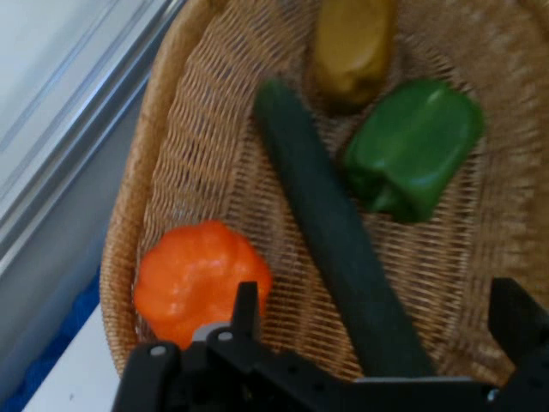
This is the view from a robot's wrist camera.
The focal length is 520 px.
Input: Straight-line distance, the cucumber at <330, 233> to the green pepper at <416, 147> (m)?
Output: 0.070
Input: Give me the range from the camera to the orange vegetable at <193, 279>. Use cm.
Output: 29.4
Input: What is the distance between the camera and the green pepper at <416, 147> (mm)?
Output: 298
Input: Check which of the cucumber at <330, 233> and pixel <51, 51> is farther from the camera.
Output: pixel <51, 51>
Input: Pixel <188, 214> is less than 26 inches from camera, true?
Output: yes
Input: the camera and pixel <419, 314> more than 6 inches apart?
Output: yes
